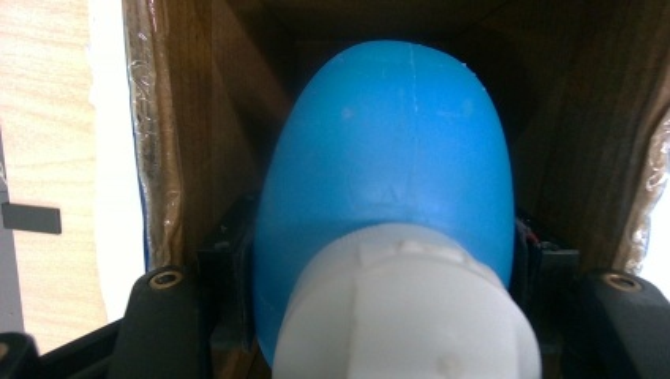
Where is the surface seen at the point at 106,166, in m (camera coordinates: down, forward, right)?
(-0.017, 0.242, -0.162)

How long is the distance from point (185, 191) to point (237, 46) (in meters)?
0.054

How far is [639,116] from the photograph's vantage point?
0.067m

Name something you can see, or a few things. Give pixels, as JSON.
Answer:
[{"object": "white cap", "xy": [403, 315]}, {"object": "blue bulb", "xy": [387, 149]}]

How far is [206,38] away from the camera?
3.22 inches

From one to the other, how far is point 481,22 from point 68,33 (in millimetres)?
262

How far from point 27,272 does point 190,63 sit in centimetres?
31.2

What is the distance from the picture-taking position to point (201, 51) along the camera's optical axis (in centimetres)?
8.0

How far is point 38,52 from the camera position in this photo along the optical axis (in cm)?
23.7

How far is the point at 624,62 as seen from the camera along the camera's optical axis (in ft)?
0.235

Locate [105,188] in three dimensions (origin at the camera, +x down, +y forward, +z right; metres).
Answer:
(-0.001, 0.245, -0.166)

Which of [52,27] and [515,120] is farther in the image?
[52,27]

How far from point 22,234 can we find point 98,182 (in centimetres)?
9.0

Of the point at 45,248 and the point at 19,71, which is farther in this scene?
the point at 45,248

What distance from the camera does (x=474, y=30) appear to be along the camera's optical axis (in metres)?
0.162

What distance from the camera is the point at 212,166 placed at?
0.301ft

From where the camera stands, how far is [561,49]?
9.6cm

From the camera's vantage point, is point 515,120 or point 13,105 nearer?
point 515,120
